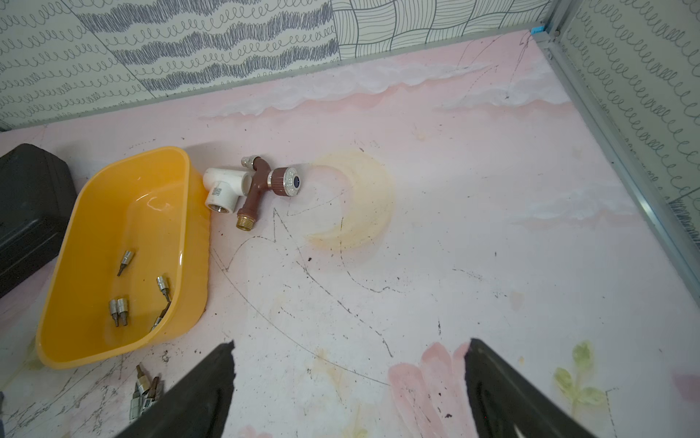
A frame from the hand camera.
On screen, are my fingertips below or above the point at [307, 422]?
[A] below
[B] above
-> B
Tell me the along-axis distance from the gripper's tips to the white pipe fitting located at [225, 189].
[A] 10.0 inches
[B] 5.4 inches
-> A
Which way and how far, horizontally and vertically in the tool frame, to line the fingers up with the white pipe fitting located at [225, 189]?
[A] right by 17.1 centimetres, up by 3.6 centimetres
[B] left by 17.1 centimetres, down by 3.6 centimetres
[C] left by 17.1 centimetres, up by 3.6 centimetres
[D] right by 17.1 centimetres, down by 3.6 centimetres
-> B
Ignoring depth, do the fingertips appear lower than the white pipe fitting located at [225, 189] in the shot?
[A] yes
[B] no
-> A
